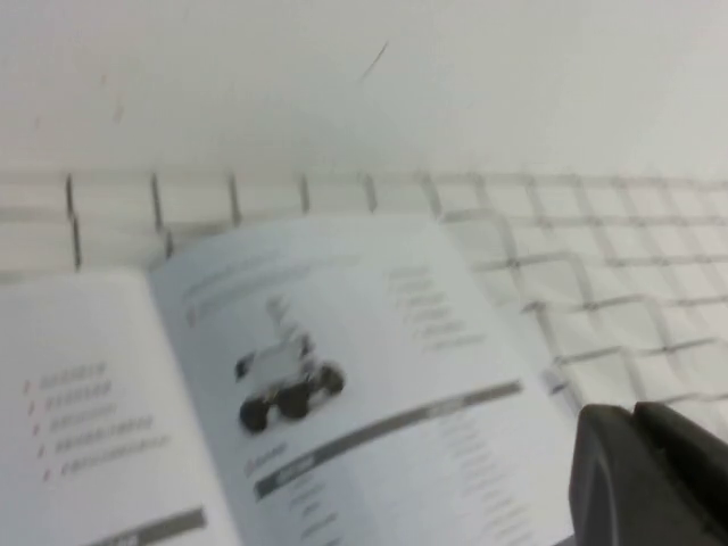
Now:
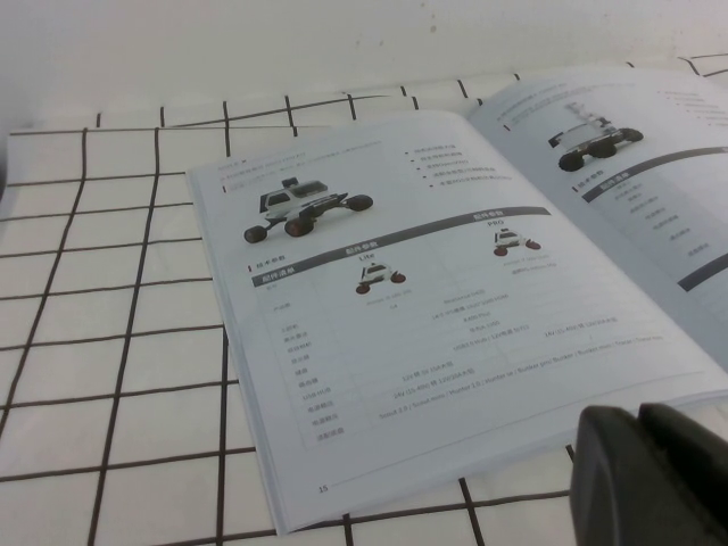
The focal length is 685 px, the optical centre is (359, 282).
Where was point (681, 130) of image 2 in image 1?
[390, 367]
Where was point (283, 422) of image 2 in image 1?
out of view
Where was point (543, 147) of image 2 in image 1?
[228, 372]
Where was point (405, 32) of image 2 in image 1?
[73, 146]
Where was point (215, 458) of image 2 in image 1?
out of view
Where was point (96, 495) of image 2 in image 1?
out of view
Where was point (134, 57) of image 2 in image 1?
out of view
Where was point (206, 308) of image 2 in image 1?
out of view
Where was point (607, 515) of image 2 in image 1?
on the gripper
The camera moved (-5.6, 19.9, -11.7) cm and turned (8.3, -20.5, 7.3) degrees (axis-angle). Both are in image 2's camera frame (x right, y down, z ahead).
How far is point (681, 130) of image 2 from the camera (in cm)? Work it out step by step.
Same point in image 1: (390, 367)
Lens distortion: small
Corrected for the turn = (390, 367) rotated by (-8.3, 20.5, -7.3) degrees = (675, 462)
Parallax in y = 462 - 130 = 332 px
Pixels from centre = 462 - 282 = 180 px
Depth = (focal length * move down - pixels from centre * move ahead) / parallax = (685 * 19.9 - 180 * (-11.7)) / 332 = (13631.5 - (-2106)) / 332 = 15737.5 / 332 = 47.4 cm
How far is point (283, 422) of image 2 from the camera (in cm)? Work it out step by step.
Same point in image 1: out of view, so can't triangulate
Depth: about 31.8 cm
